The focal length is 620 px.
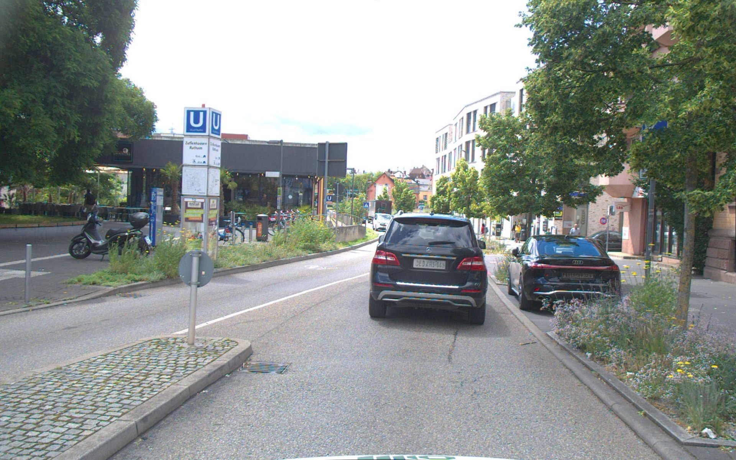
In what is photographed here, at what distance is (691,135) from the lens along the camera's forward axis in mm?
5986

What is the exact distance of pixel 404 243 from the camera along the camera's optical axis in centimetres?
925

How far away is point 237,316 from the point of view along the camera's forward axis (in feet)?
32.4

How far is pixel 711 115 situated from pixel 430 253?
14.1 feet

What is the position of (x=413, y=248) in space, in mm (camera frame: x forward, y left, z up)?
(9351, -592, -325)

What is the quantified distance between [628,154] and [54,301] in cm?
934

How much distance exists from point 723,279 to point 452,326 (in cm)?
1374

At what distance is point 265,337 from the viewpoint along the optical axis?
826 centimetres

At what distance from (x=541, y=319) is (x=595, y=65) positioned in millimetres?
5012

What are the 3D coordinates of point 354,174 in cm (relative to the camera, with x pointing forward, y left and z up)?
(4069, 133, 323)

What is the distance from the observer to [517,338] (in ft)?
29.0

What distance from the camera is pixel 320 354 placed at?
290 inches

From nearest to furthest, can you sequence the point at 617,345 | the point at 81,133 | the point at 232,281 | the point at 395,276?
the point at 617,345 → the point at 395,276 → the point at 232,281 → the point at 81,133

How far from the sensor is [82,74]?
60.0 ft

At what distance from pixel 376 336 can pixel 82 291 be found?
612cm

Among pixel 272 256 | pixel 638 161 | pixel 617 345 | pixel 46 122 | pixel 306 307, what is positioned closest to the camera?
pixel 617 345

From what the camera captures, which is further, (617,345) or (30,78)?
(30,78)

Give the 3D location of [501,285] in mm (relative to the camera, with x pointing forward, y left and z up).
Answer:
(17051, -3527, -1557)

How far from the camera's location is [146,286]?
42.0ft

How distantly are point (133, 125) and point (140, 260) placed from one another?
16258 mm

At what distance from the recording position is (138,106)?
96.8 ft

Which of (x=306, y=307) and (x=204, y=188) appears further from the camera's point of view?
(x=204, y=188)

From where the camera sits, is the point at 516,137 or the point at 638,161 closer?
the point at 638,161
